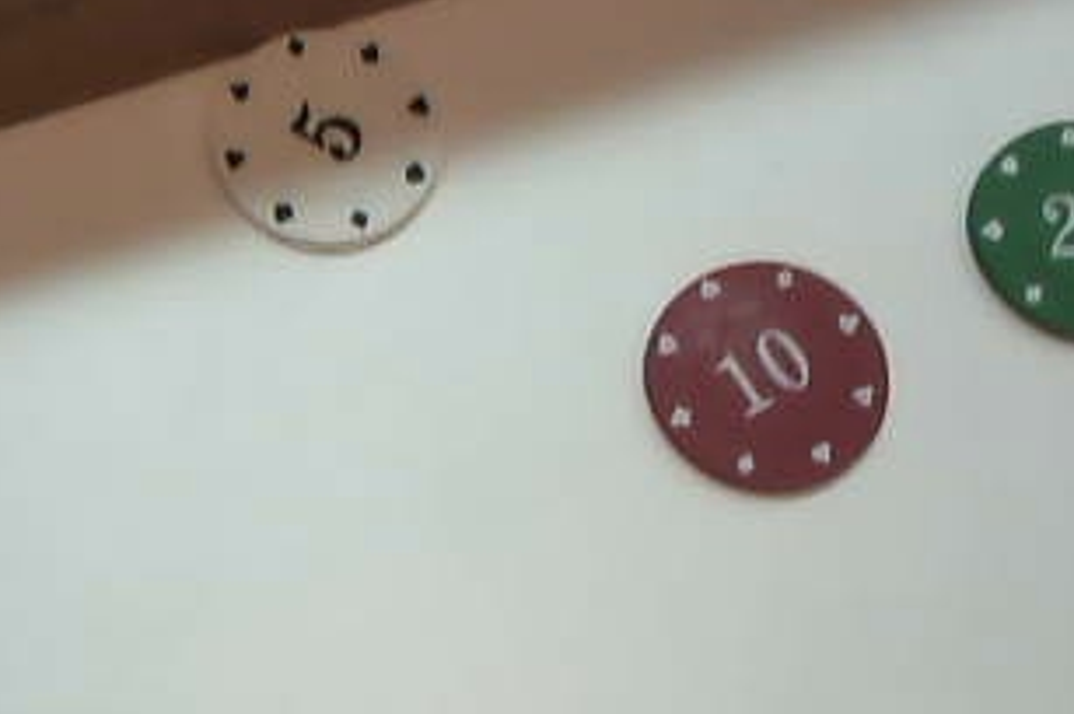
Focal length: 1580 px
Across, is the dark red chip @ (771, 376) bigger than 8.1 centimeters? (Y/N) N
depth from camera for the white chip @ (323, 141)
[centimeters] Reply in plain English. From where the picture was taken, the white chip @ (323, 141) is about 26.0 centimeters away.
